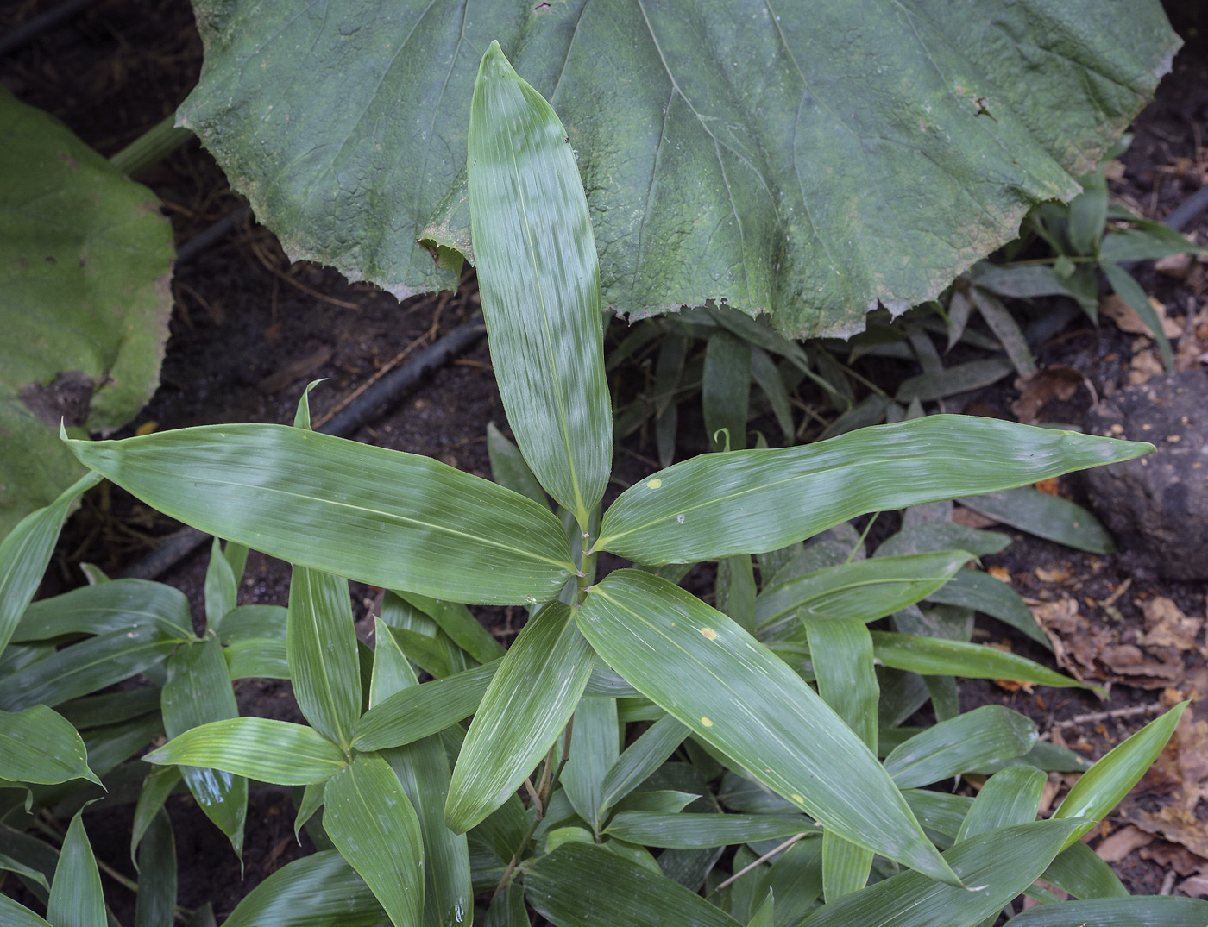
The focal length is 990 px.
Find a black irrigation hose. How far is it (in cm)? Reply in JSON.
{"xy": [340, 429], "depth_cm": 66.0}
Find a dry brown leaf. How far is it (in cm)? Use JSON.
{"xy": [1135, 320], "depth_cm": 68.3}
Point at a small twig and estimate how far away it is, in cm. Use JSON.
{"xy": [760, 861], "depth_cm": 44.8}
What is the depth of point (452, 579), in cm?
33.2
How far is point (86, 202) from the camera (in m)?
0.61
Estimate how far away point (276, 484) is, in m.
0.32
